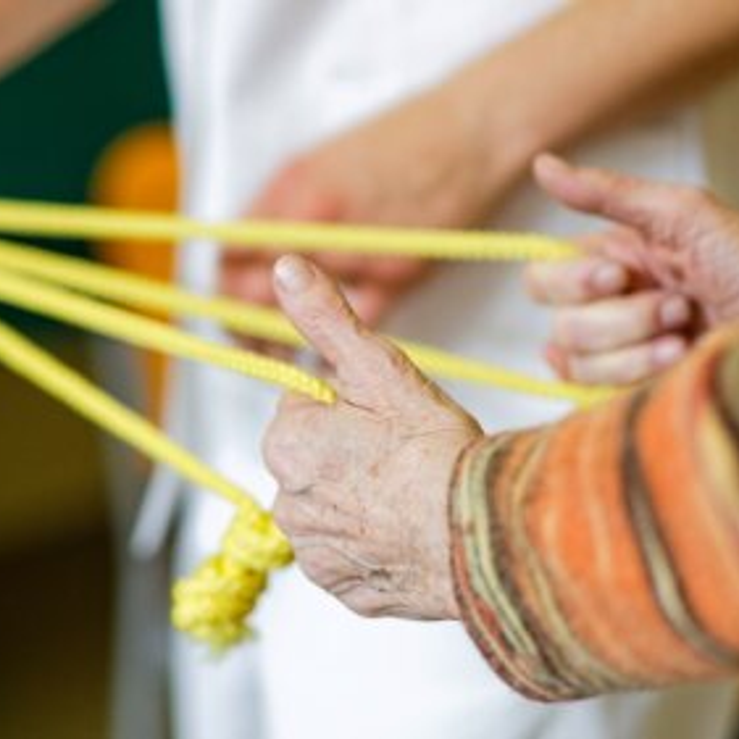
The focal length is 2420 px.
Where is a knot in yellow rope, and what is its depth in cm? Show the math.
Pixel: (230, 582)
Edge pixels: (195, 637), (272, 519)
Size in the image = sqrt((272 - 195)^2 + (637 - 519)^2) = 141 px
True size ≈ 4.5 cm
Distance = focal length * true size / size in the image = 2420 * 4.5 / 141 = 77.2 cm
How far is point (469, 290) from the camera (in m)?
0.957
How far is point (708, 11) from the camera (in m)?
0.873
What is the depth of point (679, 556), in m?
0.609
